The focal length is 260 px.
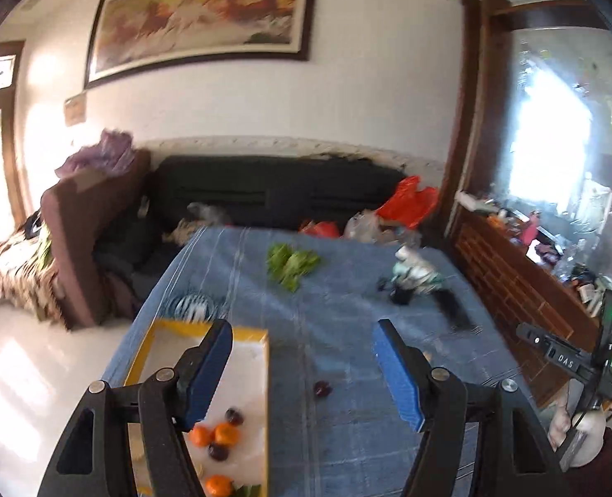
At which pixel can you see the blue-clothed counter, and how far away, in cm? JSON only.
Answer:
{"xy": [346, 309], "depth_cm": 57.3}

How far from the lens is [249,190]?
1.567 metres

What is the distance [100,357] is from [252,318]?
1.247 meters

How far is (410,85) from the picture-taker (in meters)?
1.480

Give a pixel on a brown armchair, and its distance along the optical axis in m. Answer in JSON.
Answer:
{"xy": [85, 226], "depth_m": 0.969}

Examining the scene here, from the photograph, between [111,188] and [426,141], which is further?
[426,141]

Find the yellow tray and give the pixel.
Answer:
[265, 391]

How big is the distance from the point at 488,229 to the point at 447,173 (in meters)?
0.637

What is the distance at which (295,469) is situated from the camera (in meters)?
0.258

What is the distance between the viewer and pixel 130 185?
1300mm

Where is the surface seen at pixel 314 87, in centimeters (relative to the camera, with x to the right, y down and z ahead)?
(5.8, -110.4, 149.6)

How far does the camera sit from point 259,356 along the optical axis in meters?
0.434

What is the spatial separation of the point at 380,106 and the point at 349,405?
182.4cm

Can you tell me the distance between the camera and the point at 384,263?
762 millimetres

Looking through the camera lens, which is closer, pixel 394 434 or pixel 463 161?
pixel 394 434

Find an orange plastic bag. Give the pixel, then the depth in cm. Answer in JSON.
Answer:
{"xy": [408, 203], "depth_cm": 128.6}

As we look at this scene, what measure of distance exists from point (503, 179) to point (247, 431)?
1865 millimetres

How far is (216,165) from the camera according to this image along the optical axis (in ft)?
4.988

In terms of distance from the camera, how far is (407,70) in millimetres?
1415

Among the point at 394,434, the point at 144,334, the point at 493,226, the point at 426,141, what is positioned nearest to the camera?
the point at 394,434

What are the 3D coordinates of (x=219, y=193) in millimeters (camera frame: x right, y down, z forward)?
(-556, -358, 1548)

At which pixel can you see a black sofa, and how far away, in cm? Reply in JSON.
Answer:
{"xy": [280, 193], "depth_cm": 158.5}
